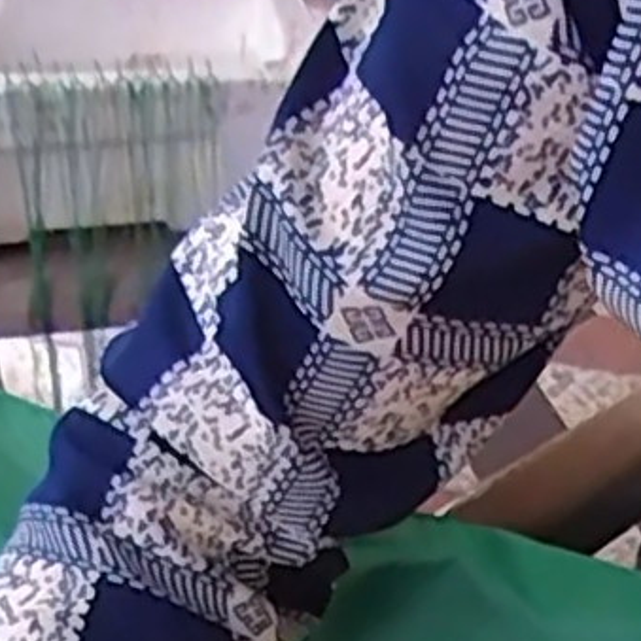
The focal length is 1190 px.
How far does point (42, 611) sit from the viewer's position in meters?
0.287

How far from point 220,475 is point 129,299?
0.623 metres

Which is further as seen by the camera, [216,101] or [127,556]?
[216,101]

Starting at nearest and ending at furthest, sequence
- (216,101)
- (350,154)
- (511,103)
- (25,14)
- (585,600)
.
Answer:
(511,103) < (350,154) < (585,600) < (216,101) < (25,14)

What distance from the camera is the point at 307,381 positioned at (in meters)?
0.291

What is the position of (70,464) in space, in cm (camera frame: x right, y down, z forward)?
(-6.5, 3.7, 30.9)

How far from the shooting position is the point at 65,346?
2.956ft

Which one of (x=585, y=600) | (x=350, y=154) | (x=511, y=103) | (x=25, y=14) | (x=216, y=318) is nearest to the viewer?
(x=511, y=103)

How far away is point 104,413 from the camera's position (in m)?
0.316

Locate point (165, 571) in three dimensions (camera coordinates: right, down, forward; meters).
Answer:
(-0.039, 0.064, 0.298)

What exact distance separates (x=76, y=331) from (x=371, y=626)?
57.7 cm

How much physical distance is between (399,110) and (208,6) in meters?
0.875

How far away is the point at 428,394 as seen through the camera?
0.970ft

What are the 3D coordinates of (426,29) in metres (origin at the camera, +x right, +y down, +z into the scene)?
(0.023, -0.064, 0.267)

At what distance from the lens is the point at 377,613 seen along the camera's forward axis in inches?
14.54

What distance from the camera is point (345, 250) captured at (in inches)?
10.85

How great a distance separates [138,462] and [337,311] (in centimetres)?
7.1

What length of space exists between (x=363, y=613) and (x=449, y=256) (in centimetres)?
14.9

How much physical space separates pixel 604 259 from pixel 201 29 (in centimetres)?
91.0

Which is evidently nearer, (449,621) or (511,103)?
(511,103)

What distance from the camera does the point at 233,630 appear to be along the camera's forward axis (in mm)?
306

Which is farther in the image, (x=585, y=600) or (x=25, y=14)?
(x=25, y=14)

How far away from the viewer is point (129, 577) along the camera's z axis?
289mm
